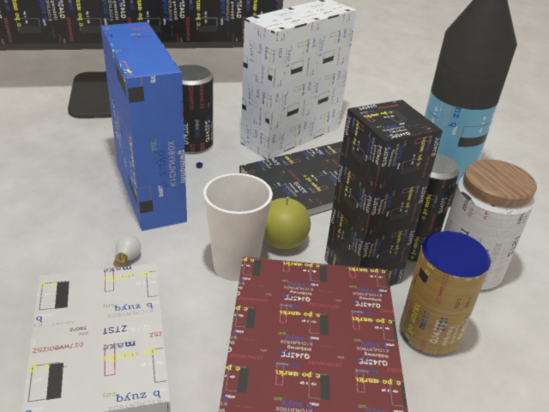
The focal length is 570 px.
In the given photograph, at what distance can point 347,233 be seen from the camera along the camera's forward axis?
25.33 inches

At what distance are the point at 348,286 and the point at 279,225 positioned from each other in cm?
13.3

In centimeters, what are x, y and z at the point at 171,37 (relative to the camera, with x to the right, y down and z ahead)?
(-17.8, -29.0, 98.2)

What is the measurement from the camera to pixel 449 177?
64.1 centimetres

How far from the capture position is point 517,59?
4.250 feet

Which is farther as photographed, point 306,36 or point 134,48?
point 306,36

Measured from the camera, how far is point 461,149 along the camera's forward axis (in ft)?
2.502

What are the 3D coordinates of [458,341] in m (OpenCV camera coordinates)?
(0.192, 0.141, 0.597)

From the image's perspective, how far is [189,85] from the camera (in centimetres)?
81.8

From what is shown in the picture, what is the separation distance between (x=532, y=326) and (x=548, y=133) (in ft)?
1.638

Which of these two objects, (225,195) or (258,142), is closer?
(225,195)

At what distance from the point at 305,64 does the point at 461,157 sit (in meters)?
0.261

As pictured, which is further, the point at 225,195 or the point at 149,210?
the point at 149,210

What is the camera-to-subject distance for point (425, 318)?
575 millimetres

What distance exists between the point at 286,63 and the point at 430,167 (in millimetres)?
313

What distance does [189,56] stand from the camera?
119.4 centimetres

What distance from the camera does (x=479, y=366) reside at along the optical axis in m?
0.596
